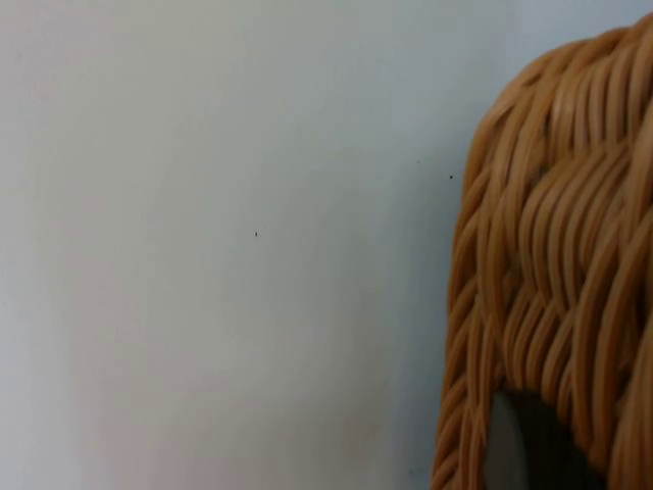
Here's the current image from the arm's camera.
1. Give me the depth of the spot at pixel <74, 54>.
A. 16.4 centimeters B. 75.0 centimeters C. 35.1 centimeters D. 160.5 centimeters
A.
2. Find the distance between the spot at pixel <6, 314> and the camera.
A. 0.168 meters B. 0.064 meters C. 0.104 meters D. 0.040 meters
A.
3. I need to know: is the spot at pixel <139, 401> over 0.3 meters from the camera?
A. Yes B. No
B.
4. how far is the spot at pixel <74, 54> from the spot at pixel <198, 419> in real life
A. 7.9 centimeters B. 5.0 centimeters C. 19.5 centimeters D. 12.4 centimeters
D.
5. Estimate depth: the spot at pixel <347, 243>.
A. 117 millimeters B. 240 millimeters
B.
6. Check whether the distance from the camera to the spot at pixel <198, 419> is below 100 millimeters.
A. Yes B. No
B.
